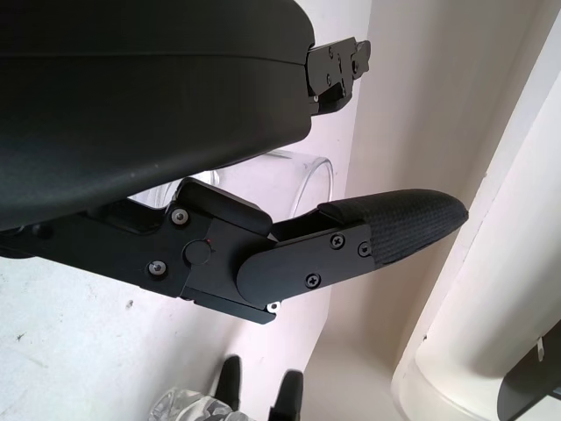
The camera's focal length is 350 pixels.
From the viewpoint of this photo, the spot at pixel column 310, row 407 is 43.5 in away.
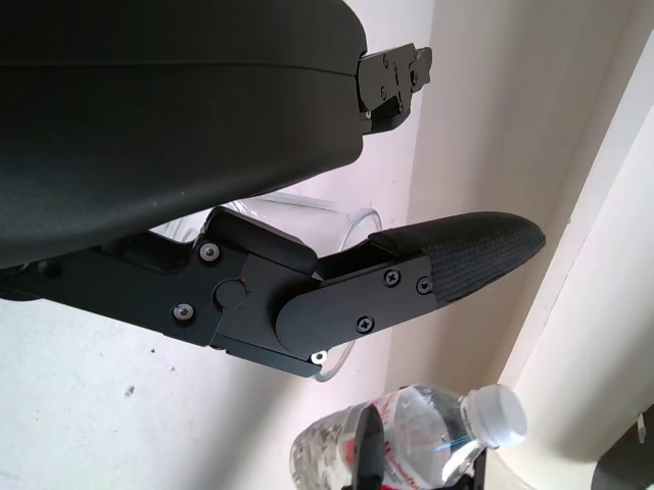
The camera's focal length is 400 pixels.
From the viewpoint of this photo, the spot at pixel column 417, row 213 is 25.6 in away.
